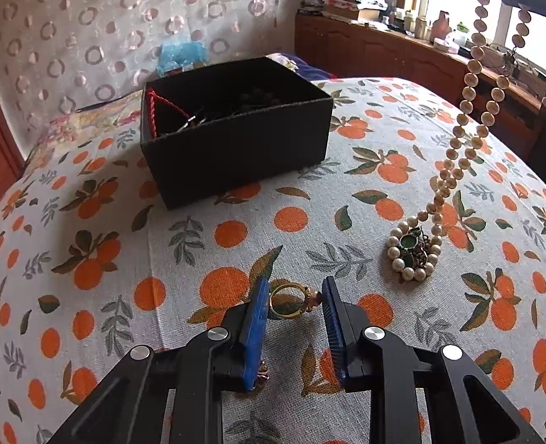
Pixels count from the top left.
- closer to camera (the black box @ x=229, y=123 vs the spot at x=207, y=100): the black box @ x=229, y=123
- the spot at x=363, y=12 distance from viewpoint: 118.7 centimetres
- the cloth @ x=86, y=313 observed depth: 12.2 centimetres
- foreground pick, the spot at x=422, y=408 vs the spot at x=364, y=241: the spot at x=422, y=408
